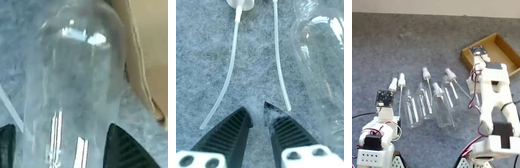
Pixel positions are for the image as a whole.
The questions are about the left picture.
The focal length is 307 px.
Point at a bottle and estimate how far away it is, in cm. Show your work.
Position in the image: (75, 84)
Opposite edges: (25, 90), (121, 95)
Apparent size = √((121 − 25)² + (95 − 90)²) = 96 px
Real size ≈ 5.0 cm
Depth = focal length × real size / apparent size = 307 × 5.0 / 96 = 16.0 cm
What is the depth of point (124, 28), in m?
0.123
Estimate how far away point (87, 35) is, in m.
0.150
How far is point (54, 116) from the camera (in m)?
0.163
